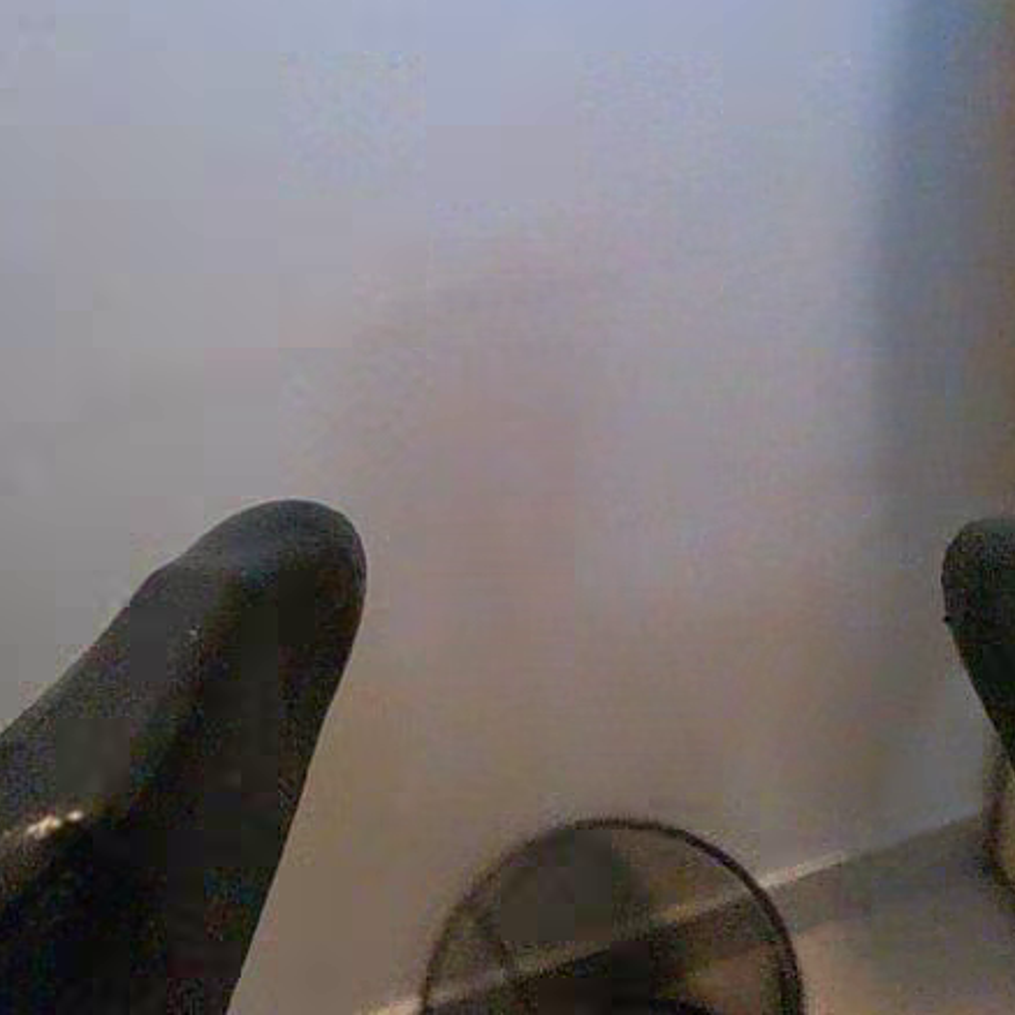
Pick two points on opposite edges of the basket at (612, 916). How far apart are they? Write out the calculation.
Physical size ≈ 26.6 cm
Opposite edges: (448, 916), (779, 916)
Size in the image = 779 - 448 = 331 px
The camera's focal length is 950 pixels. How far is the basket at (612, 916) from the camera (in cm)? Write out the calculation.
Distance from the camera = focal length * physical size / size in the image = 950 * 26.6 / 331 = 76.3 cm
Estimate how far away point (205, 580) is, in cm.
7.9
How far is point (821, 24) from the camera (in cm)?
42.1
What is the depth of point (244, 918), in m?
0.077
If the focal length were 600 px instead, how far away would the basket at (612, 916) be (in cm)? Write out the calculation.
Distance from the camera = focal length * physical size / size in the image = 600 * 26.6 / 331 = 48.2 cm
